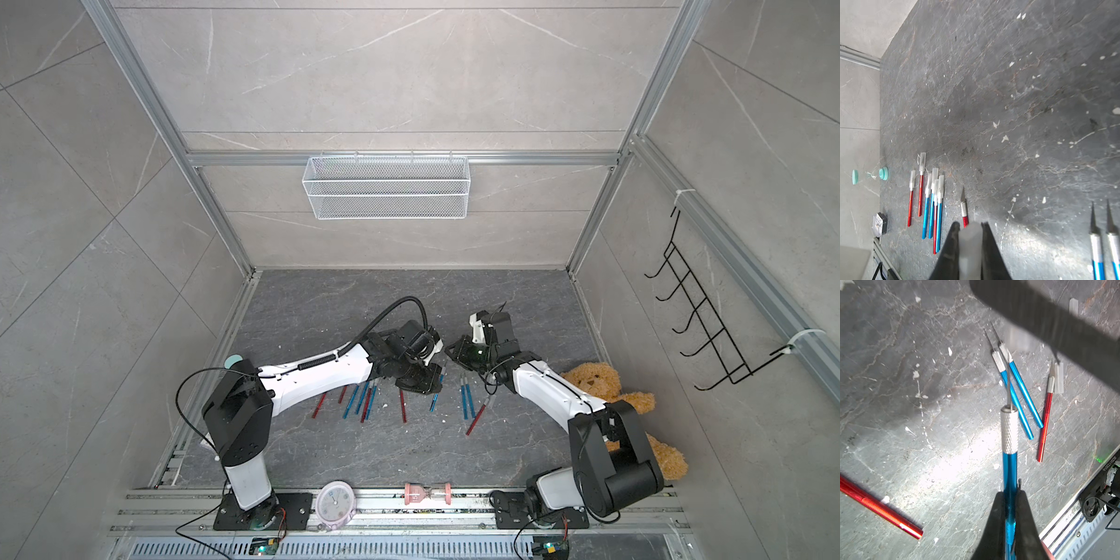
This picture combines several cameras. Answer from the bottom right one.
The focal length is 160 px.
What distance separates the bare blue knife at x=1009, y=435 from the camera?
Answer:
7.5 centimeters
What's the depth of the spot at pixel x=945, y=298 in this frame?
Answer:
14.9 centimeters
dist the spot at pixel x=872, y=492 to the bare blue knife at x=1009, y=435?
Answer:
14.8 centimeters
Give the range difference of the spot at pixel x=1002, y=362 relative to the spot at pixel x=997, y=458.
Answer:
-2.8 centimeters
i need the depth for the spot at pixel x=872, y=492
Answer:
16.3 centimeters
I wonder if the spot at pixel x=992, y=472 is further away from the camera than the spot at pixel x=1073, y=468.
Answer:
no
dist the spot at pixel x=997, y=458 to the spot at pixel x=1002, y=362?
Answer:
10.8 centimeters
